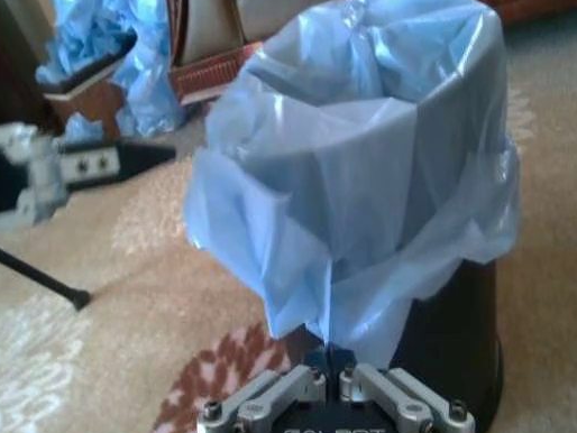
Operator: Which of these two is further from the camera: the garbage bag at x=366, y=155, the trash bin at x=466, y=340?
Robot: The trash bin
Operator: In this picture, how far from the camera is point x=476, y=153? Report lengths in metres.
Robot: 0.213 metres
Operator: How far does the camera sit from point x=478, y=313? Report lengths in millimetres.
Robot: 289 millimetres
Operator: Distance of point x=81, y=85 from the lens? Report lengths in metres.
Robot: 1.373 metres
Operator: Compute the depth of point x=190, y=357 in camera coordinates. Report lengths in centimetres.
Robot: 52.4 centimetres
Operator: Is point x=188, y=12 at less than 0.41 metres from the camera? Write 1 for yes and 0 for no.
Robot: 0
